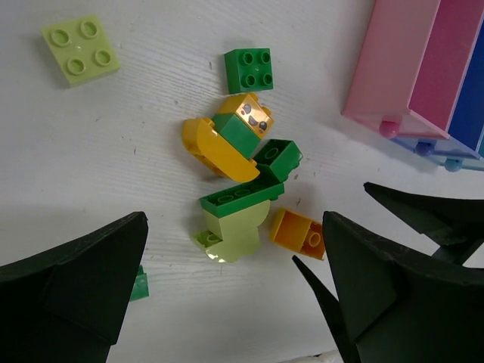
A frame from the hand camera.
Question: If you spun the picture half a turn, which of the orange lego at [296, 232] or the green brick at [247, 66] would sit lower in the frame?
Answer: The green brick

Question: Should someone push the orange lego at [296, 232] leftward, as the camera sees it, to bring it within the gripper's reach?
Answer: Yes

